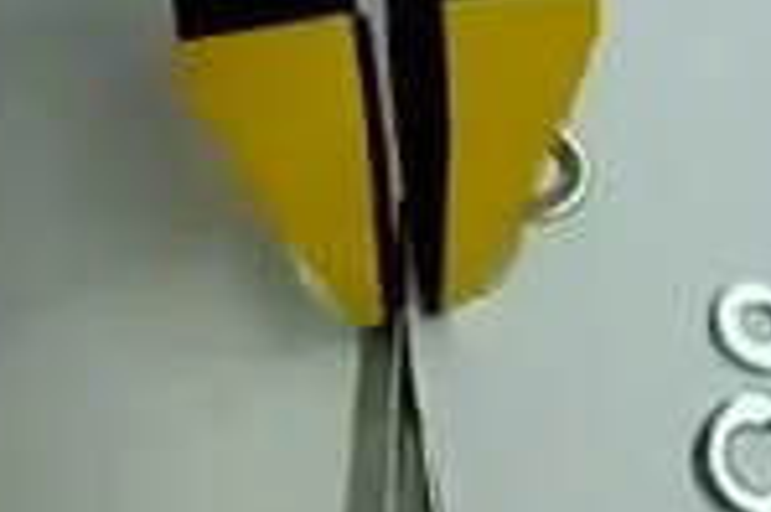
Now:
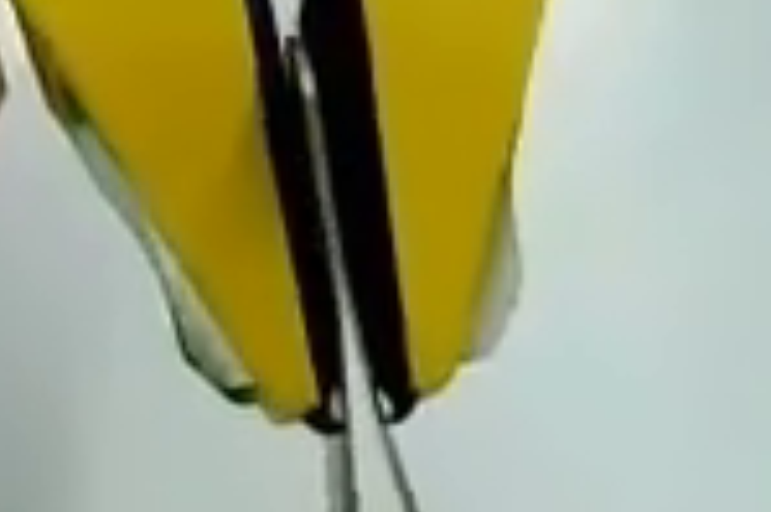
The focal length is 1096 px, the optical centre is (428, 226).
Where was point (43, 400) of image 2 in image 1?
out of view
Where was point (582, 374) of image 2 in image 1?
out of view
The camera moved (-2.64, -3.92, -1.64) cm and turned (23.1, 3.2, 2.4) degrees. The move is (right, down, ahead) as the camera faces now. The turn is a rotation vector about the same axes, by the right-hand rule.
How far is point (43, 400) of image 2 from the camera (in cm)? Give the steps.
Match in image 1: out of view, so can't triangulate
Depth ≈ 24.9 cm
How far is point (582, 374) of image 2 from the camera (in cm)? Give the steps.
Match in image 1: out of view, so can't triangulate
Depth ≈ 27.6 cm
